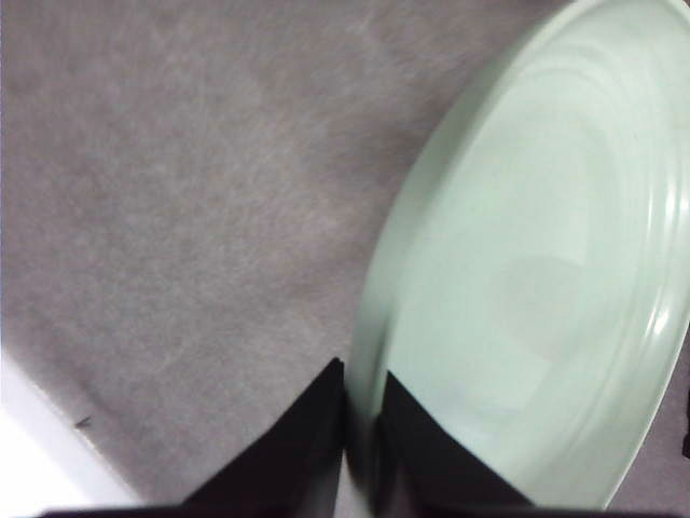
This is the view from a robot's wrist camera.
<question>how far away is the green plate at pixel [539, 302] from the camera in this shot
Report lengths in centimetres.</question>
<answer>Depth: 18.3 centimetres.</answer>
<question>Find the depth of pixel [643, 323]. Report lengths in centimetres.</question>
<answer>About 22.1 centimetres.</answer>
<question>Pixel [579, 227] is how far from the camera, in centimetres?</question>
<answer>Around 18.4 centimetres.</answer>
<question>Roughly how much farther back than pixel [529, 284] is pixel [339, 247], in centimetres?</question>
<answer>The gap is 10.0 centimetres.</answer>
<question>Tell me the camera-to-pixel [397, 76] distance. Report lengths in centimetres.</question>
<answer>26.6 centimetres, roughly.</answer>
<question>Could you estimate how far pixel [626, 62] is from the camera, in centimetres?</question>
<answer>14.3 centimetres, roughly.</answer>
